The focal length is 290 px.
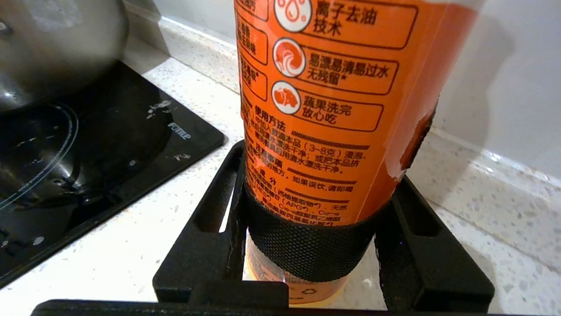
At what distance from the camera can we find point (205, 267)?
0.064 metres

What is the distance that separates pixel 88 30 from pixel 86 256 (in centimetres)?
24.1

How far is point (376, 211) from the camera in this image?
75mm

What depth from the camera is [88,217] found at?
0.649 feet

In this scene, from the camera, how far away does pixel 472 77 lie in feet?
0.498

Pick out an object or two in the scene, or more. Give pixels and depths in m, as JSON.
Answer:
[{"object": "bottle", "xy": [324, 110], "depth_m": 0.052}, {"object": "steel pot", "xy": [52, 43], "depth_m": 0.271}, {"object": "black hob", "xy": [87, 145], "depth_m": 0.252}]

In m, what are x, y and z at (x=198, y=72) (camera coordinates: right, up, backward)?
(-0.102, 0.110, -0.350)

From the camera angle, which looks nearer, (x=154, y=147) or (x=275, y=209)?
(x=275, y=209)

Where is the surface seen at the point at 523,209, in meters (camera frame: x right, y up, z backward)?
(0.131, -0.026, -0.152)

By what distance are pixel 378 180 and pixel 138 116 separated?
0.902ft

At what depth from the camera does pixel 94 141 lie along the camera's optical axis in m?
0.256

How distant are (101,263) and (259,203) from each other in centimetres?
15.5

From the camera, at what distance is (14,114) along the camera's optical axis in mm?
291

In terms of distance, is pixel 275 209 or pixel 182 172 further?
pixel 182 172

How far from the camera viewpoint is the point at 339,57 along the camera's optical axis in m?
0.045

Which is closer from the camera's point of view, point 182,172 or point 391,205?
point 391,205

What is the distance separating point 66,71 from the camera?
295mm

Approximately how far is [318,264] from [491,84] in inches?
5.43
